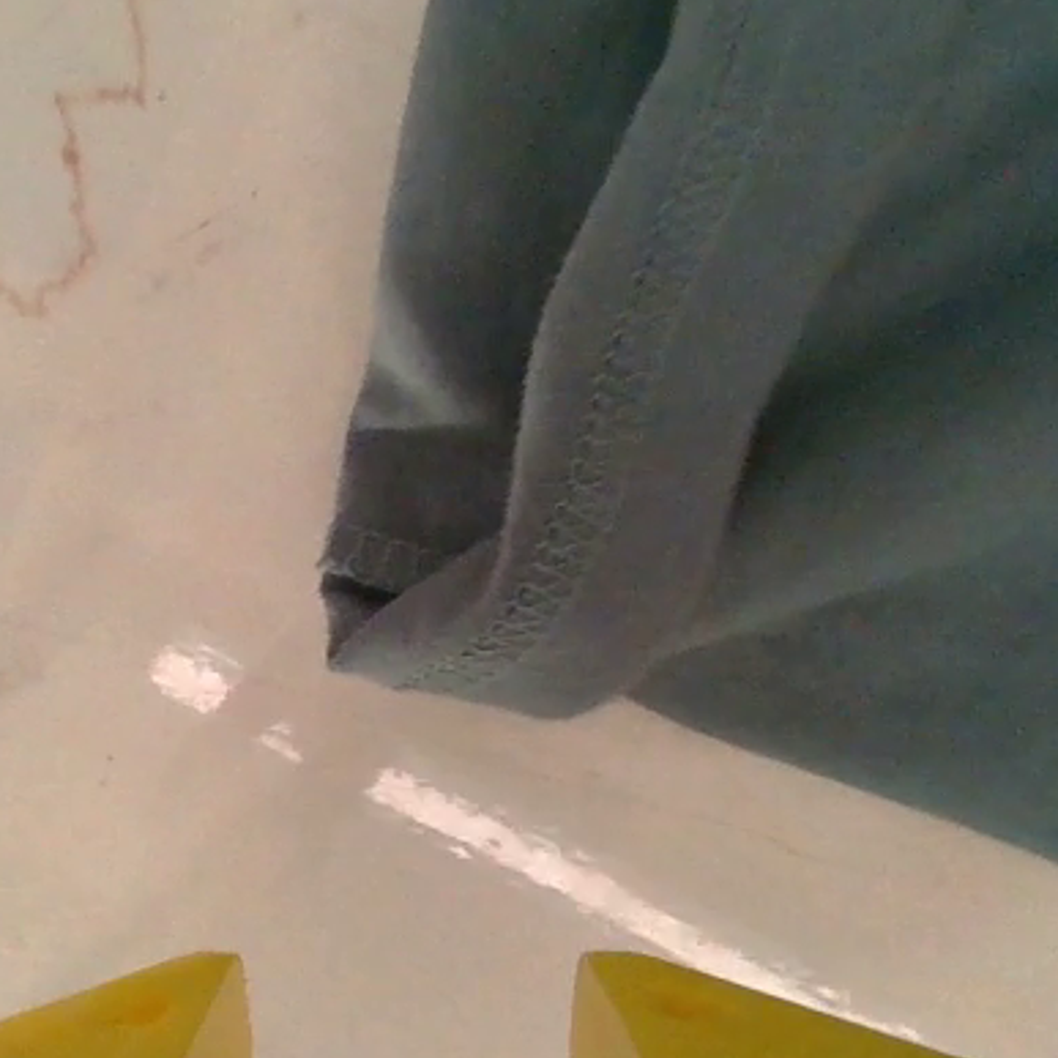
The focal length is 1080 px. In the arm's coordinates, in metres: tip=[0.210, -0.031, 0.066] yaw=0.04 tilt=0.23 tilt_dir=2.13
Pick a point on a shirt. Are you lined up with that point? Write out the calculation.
Shirt: at (460, 621)
Going straight down, the gripper lands at: (453, 770)
Offset right in the picture ≈ 0.003 m
Offset up in the picture ≈ 0.027 m
Picture right, in the arm's axes = (cos(yaw), sin(yaw)) = (cos(0.04), sin(0.04)) = (0.999, 0.040)
Picture up, in the arm's axes = (-sin(yaw), cos(yaw)) = (-0.040, 0.999)
Move = offset right × picture right + offset up × picture up = 0.003 × (0.999, 0.040) + 0.027 × (-0.040, 0.999) = (0.002, 0.027) m
Target = tip + move = (0.210, -0.031) + (0.002, 0.027) = (0.212, -0.004) m
Length of the move = √(0.002² + 0.027²) = 0.027 m
Lined up (within 0.02 m)? 0.027 ≥ 0.02, so no
